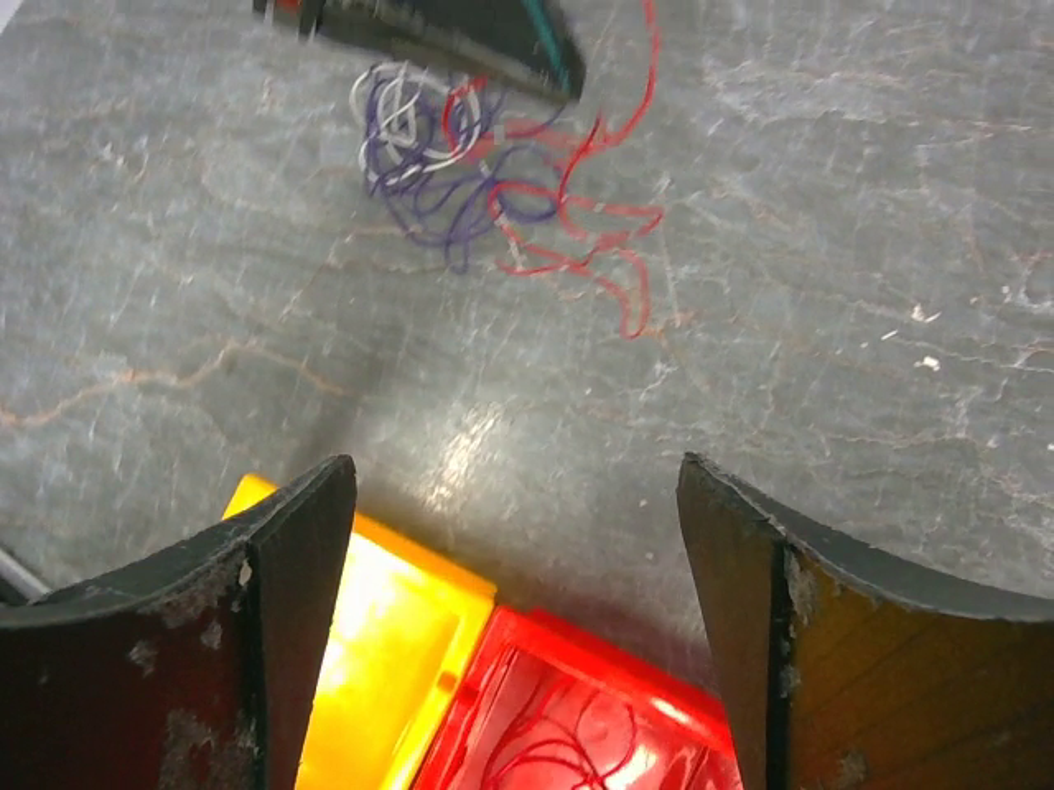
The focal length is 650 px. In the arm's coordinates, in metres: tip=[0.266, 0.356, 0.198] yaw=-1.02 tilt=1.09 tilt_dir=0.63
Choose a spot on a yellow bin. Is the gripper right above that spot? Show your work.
Yellow bin: pixel (412, 613)
Spot straight below the gripper: (574, 501)
Error right in the image ≈ -0.083 m
Error up in the image ≈ -0.055 m
Image right, in the arm's axes = (cos(yaw), sin(yaw)) = (cos(-1.02), sin(-1.02)) = (0.523, -0.852)
Image up, in the arm's axes = (-sin(yaw), cos(yaw)) = (0.852, 0.523)
Move = error right × image right + error up × image up = -0.083 × (0.523, -0.852) + (-0.055) × (0.852, 0.523) = (-0.090, 0.042) m
Goal = tip + move = (0.266, 0.356) + (-0.090, 0.042) = (0.176, 0.398) m
Length of the move = √((-0.090)² + 0.042²) = 0.099 m
Lined up (within 0.02 m)? 0.099 ≥ 0.02, so no
